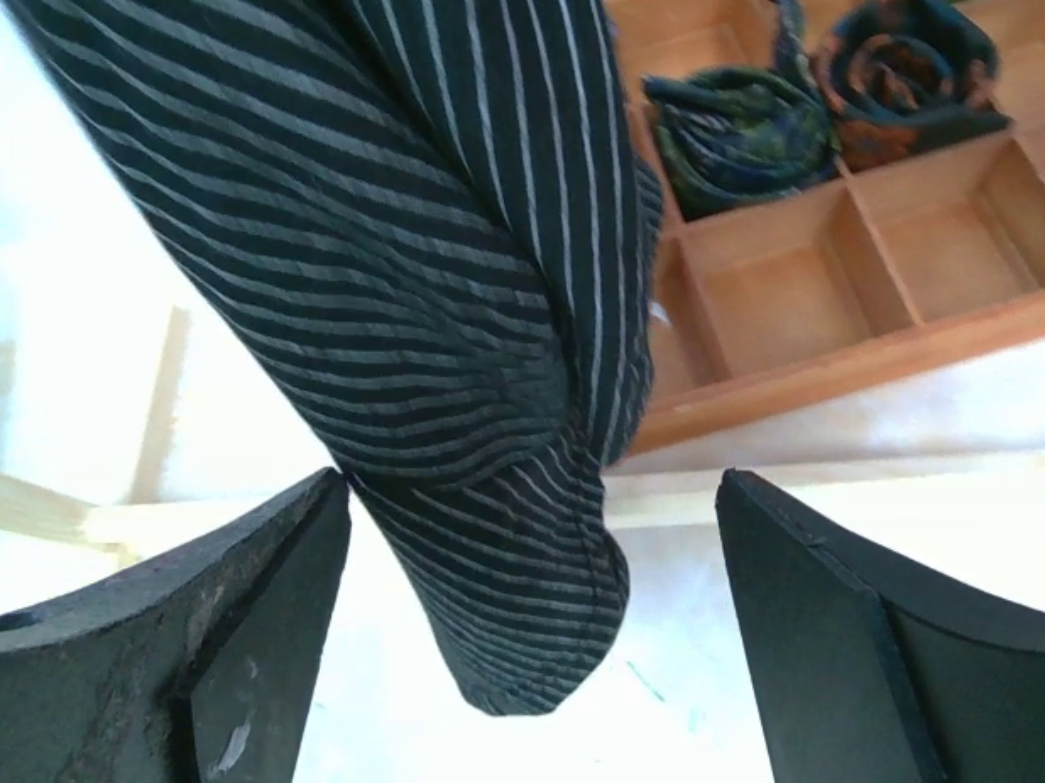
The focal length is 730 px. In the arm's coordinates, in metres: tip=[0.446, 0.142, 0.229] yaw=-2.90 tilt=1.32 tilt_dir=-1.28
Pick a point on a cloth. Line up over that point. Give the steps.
Cloth: pixel (355, 127)
Spot straight below the gripper: (539, 483)
Gap right in the picture: about -0.011 m
Gap up in the picture: about 0.024 m
Picture right, in the arm's axes = (cos(yaw), sin(yaw)) = (cos(-2.90), sin(-2.90)) = (-0.971, -0.239)
Picture up, in the arm's axes = (-sin(yaw), cos(yaw)) = (0.239, -0.971)
Move = gap right * picture right + gap up * picture up = -0.011 * (-0.971, -0.239) + 0.024 * (0.239, -0.971) = (0.016, -0.021) m
Goal = tip + move = (0.446, 0.142) + (0.016, -0.021) = (0.462, 0.121) m
Length of the move = sqrt(0.016^2 + (-0.021)^2) = 0.026 m
Lined up to begin with (within 0.02 m)? 0.026 >= 0.02, so no
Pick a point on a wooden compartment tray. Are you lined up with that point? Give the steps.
Wooden compartment tray: pixel (934, 268)
Spot straight below the gripper: (539, 483)
Gap right in the picture: about 0.168 m
Gap up in the picture: about 0.172 m
Picture right, in the arm's axes = (cos(yaw), sin(yaw)) = (cos(-2.90), sin(-2.90)) = (-0.971, -0.239)
Picture up, in the arm's axes = (-sin(yaw), cos(yaw)) = (0.239, -0.971)
Move = gap right * picture right + gap up * picture up = 0.168 * (-0.971, -0.239) + 0.172 * (0.239, -0.971) = (-0.122, -0.207) m
Goal = tip + move = (0.446, 0.142) + (-0.122, -0.207) = (0.324, -0.065) m
Length of the move = sqrt((-0.122)^2 + (-0.207)^2) = 0.240 m
Lined up (within 0.02 m)? 0.240 >= 0.02, so no
